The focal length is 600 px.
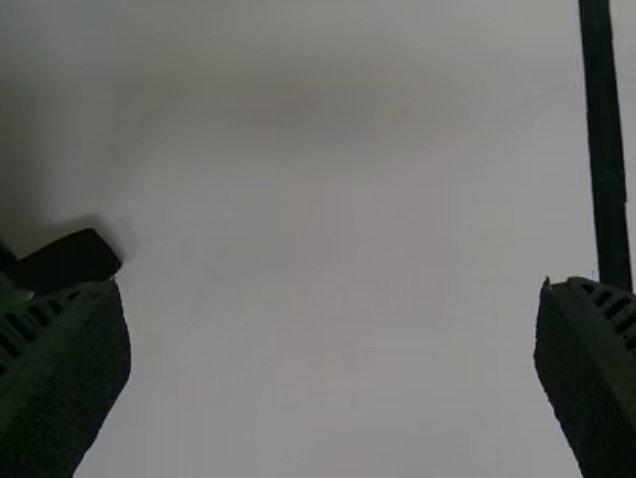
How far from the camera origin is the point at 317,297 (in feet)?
1.136

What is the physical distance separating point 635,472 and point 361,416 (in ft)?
0.883

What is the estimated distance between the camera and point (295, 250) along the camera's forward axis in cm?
35.4

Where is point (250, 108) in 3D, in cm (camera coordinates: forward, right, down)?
(37.6, -4.1, -8.0)

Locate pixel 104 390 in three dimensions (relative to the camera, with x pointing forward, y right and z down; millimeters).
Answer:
(108, -37, 27)

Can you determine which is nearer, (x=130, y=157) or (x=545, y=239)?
(x=545, y=239)

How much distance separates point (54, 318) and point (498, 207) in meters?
0.279

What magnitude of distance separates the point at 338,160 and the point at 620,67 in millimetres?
176

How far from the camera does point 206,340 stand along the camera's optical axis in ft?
1.157

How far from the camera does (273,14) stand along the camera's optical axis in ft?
1.264

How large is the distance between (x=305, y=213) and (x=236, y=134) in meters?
0.067

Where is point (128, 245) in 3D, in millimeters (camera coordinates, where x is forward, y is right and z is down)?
(372, -113, 4)

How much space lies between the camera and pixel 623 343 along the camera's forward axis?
8.7 centimetres

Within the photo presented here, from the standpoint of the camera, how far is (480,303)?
33.0 centimetres

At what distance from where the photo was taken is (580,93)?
0.342m

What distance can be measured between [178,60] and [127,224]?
0.109 meters

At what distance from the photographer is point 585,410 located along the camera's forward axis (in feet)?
0.286

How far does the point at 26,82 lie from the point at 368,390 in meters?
0.293

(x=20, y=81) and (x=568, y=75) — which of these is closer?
(x=568, y=75)

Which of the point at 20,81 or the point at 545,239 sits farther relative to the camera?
the point at 20,81

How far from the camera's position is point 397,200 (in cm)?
34.9
